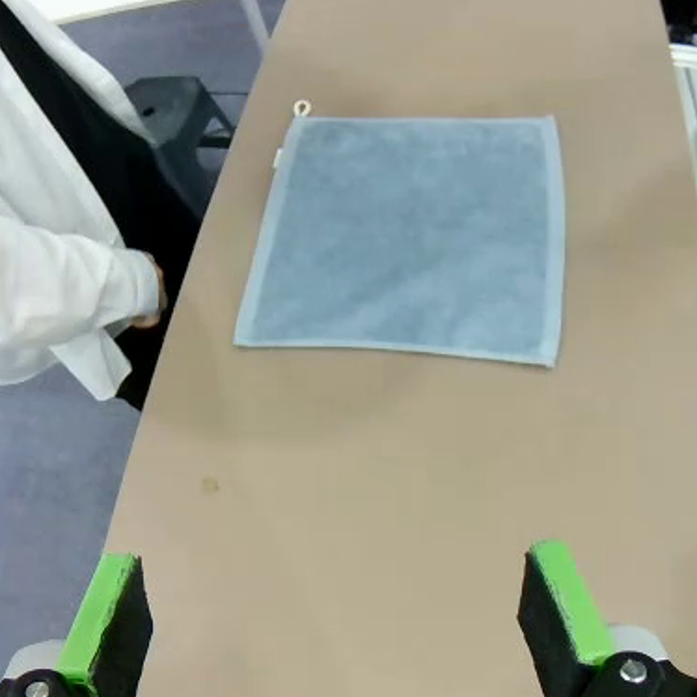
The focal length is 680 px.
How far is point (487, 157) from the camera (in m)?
0.775
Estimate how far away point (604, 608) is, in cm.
55.0
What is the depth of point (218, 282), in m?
0.775
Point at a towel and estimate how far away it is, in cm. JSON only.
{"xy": [412, 235], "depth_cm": 74.8}
